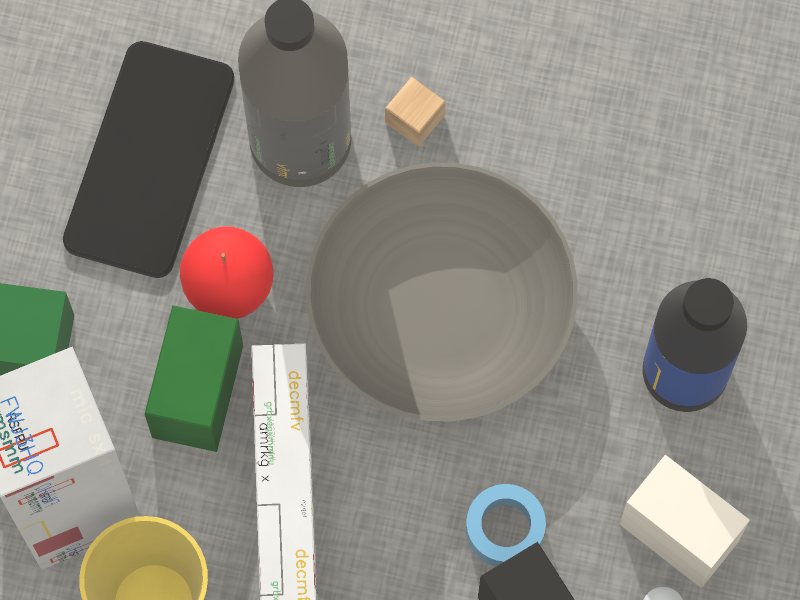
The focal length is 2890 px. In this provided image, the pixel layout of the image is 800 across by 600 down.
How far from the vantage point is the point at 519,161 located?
1.948 m

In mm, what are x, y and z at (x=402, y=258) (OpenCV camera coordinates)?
(2, -28, 1923)

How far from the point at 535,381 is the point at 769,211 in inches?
8.25

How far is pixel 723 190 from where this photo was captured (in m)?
1.941

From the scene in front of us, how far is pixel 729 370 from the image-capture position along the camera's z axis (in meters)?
1.834

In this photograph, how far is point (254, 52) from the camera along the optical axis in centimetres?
179.4

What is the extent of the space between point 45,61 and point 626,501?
496 millimetres

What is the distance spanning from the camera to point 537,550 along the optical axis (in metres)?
1.798

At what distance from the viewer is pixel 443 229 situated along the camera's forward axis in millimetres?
1926

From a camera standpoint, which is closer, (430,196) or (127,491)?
(127,491)

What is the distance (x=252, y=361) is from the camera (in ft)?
6.098

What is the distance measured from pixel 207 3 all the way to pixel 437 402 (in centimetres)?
32.9

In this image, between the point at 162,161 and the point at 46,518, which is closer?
the point at 46,518

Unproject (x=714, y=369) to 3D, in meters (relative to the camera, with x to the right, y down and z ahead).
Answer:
(0.196, 0.043, 1.803)

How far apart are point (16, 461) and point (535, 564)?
33.6 centimetres

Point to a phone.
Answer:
(149, 159)

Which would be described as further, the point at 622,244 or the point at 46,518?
the point at 622,244

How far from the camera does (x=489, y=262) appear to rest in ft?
6.305

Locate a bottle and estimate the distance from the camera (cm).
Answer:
(694,345), 178.2 cm
